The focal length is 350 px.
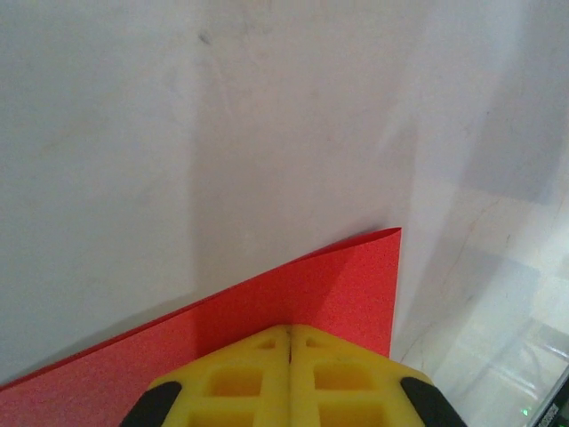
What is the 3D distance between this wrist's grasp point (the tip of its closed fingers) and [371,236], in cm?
3.8

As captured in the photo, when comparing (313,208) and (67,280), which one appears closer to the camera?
(67,280)

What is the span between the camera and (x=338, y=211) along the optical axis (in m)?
0.092

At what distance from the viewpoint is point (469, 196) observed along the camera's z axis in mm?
133

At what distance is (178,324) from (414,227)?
0.265 ft

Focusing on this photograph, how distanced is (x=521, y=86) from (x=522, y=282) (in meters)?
0.121

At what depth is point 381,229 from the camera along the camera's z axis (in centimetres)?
10.6

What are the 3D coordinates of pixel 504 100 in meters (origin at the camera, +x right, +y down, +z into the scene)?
(0.081, -0.042, 0.128)

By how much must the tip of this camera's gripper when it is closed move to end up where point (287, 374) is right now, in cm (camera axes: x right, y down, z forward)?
(-0.1, -0.4, -2.7)

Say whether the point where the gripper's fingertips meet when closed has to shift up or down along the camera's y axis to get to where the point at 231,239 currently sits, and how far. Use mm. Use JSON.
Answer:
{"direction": "up", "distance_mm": 29}

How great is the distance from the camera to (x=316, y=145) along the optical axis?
3.21 inches

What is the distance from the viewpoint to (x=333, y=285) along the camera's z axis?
0.310 ft

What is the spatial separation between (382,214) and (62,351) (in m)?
0.084

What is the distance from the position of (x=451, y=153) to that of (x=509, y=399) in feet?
0.806

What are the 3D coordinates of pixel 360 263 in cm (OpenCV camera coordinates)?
(2.1, 1.4, 9.8)

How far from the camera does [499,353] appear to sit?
21.3cm

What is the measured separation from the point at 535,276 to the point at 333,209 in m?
0.191

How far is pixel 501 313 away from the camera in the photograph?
0.195 m

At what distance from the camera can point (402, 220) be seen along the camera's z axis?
0.111m

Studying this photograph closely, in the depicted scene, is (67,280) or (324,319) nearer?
(67,280)

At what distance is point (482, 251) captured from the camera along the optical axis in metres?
0.154

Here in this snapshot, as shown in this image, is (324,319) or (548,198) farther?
(548,198)

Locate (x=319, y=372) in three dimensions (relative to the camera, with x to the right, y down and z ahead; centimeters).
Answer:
(0.7, 3.3, 7.1)

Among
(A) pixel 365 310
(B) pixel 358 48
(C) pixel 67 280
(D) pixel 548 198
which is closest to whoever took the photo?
(C) pixel 67 280

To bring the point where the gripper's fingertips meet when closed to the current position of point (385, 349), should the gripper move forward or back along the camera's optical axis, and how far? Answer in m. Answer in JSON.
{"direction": "forward", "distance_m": 0.027}

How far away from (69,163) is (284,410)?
0.052m

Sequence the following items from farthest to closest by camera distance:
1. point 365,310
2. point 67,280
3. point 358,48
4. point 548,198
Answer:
point 548,198 → point 365,310 → point 358,48 → point 67,280
